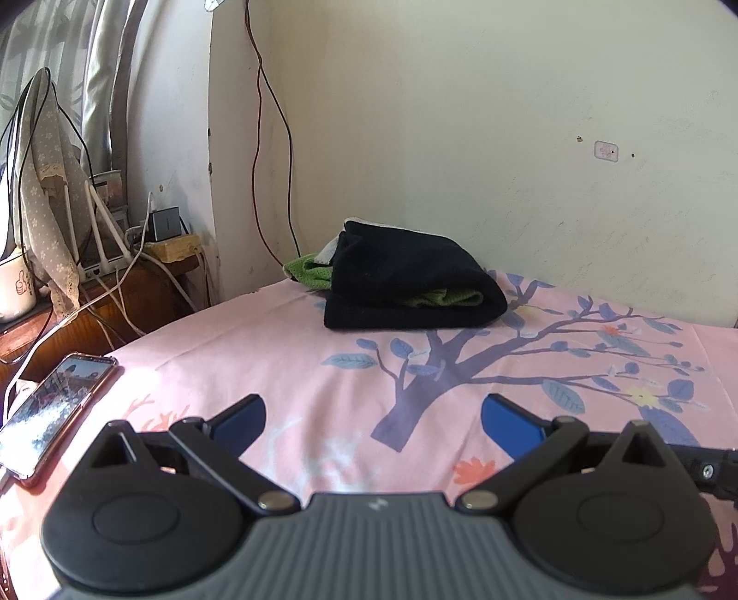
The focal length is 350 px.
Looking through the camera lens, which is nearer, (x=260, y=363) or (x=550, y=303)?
(x=260, y=363)

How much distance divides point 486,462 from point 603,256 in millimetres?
359

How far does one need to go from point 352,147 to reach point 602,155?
376 millimetres

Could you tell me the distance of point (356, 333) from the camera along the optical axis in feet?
1.080

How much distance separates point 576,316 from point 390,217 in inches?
12.60

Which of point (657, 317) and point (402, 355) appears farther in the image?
point (657, 317)

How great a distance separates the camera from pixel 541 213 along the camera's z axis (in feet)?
1.368

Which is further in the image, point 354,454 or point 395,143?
point 395,143

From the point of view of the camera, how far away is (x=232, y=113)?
1.470 ft

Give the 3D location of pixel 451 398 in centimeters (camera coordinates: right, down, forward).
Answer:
(5.1, 5.9, 23.6)

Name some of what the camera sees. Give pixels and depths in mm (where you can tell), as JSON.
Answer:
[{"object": "folded black garment", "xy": [410, 285], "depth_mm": 321}, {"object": "phone", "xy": [51, 413]}, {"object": "wall", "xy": [461, 139], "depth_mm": 430}, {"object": "green cloth", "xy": [308, 274], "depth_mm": 411}, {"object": "pink floral bedsheet", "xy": [286, 360], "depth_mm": 286}, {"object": "mug", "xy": [15, 289]}]

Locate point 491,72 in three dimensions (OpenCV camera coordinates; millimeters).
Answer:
(151, -327, 364)

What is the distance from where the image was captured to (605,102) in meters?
0.307

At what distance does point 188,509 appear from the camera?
2.09 inches

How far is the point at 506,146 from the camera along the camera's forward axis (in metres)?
0.404

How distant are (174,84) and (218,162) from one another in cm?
18.9

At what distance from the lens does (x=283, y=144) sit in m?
0.542

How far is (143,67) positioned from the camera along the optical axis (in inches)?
17.60
